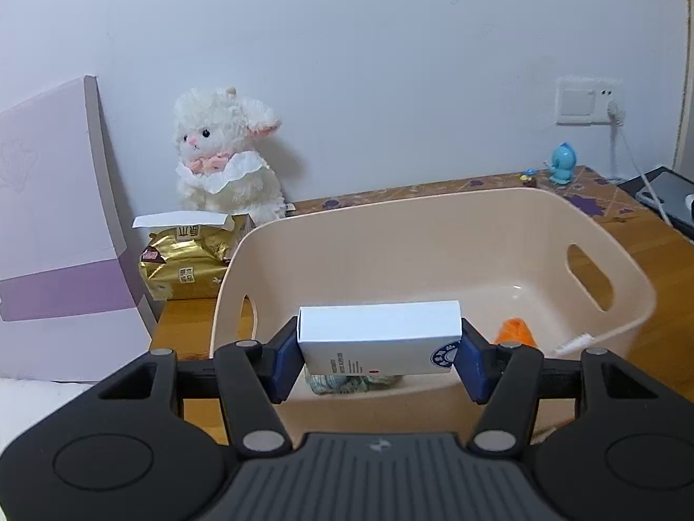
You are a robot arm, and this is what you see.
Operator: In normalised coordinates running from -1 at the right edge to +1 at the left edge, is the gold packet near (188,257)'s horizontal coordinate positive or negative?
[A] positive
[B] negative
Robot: A
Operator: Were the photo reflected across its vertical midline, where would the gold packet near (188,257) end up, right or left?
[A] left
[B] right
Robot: B
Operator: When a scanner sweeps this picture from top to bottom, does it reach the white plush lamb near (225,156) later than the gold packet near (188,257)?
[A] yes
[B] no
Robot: B
